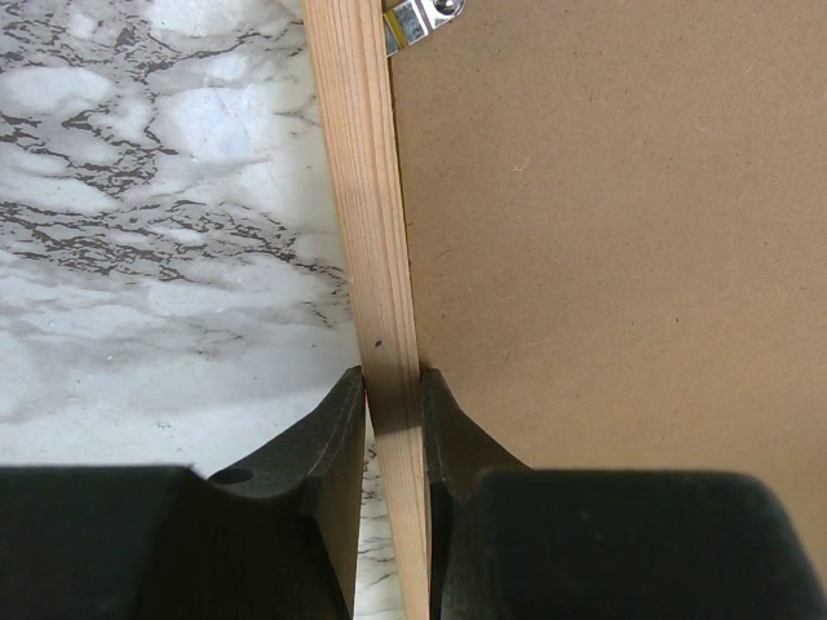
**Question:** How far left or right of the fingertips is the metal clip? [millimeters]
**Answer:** 5 to the right

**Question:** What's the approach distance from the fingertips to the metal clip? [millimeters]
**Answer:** 39

